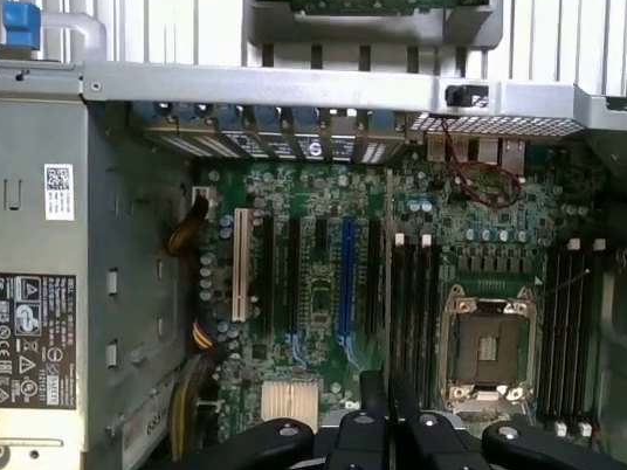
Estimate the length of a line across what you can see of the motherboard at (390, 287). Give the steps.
Actual size ≈ 31.4 cm
Opposite edges: (197, 291), (595, 284)
Size in pixels = √((595 - 197)² + (291 - 284)²) = 398 px
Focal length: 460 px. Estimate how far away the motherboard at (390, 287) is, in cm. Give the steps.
Depth = focal length · actual size / size in pixels = 460 · 31.4 / 398 = 36.3 cm
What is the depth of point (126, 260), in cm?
25.6
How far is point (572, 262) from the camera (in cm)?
36.4
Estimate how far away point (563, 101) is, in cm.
21.0
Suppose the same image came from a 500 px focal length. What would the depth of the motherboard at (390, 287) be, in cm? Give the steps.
Depth = focal length · actual size / size in pixels = 500 · 31.4 / 398 = 39.4 cm
